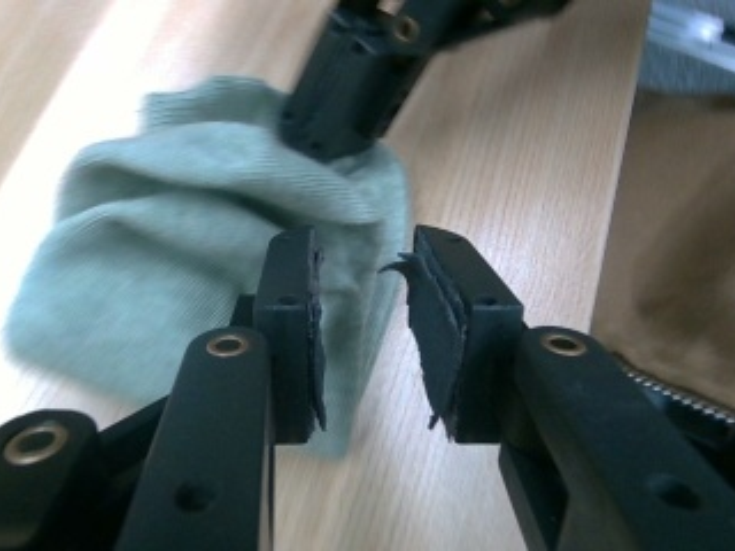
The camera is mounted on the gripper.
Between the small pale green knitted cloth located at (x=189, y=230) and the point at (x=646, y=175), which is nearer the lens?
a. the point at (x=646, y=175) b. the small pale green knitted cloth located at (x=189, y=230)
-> b
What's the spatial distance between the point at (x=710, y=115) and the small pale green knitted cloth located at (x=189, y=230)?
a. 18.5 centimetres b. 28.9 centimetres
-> a
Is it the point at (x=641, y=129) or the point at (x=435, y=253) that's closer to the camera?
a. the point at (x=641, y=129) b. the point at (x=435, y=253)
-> b
